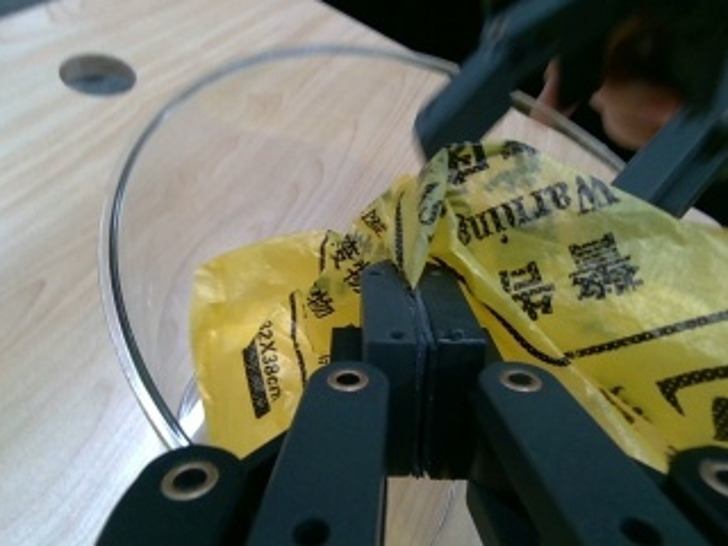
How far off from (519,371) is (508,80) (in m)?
0.110

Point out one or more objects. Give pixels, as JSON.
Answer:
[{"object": "clear round glass bowl", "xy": [121, 194]}]

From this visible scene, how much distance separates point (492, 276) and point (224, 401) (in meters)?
0.071

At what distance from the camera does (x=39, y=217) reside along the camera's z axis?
26.5 centimetres

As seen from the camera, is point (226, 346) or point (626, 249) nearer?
point (626, 249)

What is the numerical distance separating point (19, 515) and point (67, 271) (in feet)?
0.380

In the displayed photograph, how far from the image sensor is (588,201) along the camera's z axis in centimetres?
10.2

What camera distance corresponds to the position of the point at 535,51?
152mm

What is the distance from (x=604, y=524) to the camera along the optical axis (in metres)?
0.049

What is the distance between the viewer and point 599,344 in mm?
94

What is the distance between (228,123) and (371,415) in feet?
1.082

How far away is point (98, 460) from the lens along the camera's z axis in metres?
0.207

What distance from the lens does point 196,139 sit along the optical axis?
13.17 inches

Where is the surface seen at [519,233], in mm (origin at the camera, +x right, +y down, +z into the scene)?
(33, -9, 105)

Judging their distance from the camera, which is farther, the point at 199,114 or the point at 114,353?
the point at 199,114

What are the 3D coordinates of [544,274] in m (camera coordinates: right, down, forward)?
(0.037, 0.000, 0.101)

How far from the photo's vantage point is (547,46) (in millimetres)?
153

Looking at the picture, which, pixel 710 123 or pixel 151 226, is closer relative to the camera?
pixel 710 123
